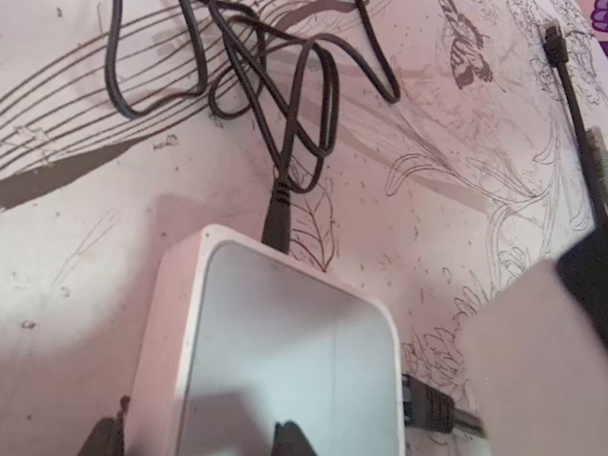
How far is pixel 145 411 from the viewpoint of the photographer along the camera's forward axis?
9.1 centimetres

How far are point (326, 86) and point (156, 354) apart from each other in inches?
5.36

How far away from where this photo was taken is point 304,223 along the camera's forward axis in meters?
0.16

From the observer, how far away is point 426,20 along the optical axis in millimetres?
294

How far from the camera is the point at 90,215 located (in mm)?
107

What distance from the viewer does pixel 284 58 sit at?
0.18 metres

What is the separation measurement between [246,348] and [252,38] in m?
0.12

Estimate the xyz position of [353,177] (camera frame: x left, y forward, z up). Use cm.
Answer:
(-1.8, 19.1, 2.0)

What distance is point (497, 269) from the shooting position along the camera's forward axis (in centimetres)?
24.8

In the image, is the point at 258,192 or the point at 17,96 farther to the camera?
the point at 258,192

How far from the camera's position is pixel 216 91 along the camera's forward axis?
0.15m

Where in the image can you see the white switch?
(282, 356)

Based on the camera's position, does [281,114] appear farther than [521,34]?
No

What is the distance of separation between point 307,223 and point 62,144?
0.287 feet

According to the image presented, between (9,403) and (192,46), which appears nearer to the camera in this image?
(9,403)

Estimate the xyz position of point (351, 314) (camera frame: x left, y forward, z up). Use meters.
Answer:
(-0.011, 0.125, -0.021)

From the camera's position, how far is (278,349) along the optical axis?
0.345ft

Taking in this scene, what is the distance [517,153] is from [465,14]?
0.331 feet
